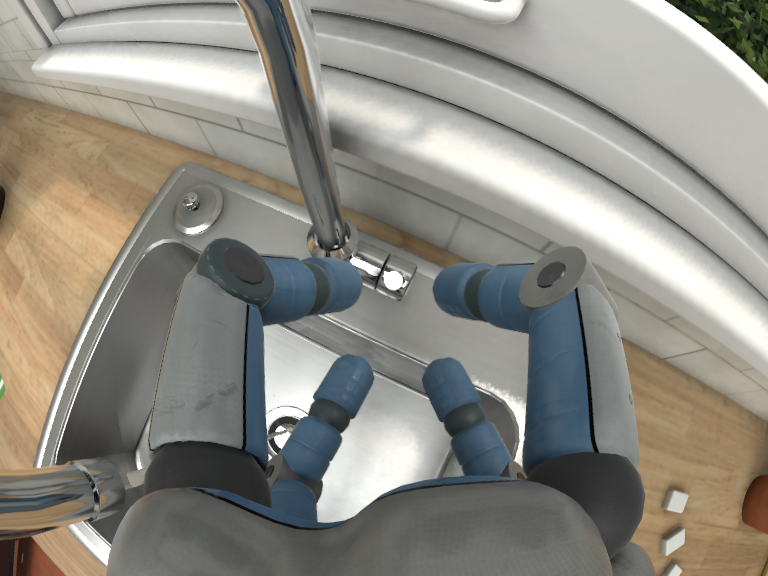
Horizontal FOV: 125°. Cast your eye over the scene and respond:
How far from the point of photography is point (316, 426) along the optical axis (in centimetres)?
13.5

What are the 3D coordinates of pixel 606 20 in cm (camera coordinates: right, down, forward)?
(10.1, -12.2, 10.5)

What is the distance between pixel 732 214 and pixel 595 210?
0.352 ft

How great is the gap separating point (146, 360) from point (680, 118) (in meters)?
0.603

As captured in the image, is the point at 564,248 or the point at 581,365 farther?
the point at 564,248

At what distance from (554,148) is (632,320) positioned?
223mm

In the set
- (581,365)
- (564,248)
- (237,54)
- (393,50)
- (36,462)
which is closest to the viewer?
(581,365)

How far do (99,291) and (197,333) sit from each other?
411mm

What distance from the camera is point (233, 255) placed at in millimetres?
82

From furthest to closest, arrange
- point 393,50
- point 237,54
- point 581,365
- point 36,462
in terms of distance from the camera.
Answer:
point 36,462 → point 237,54 → point 393,50 → point 581,365

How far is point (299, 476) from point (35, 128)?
2.913ft

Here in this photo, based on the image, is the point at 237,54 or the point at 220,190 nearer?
the point at 237,54

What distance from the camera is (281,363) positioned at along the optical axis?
48.7cm

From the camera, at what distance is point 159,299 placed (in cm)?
40.6

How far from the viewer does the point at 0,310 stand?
0.320 meters

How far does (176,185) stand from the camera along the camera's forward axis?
0.378 m

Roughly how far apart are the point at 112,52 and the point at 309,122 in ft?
0.932

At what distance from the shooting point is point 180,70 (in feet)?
0.638

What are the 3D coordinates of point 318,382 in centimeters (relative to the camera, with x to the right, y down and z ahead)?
(-9.2, 13.3, 48.0)

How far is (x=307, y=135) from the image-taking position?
0.147 metres

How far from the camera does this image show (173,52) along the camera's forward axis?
0.667 feet

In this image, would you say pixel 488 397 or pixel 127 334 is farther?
pixel 127 334

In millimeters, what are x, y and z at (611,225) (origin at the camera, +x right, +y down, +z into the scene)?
(123, -34, 162)
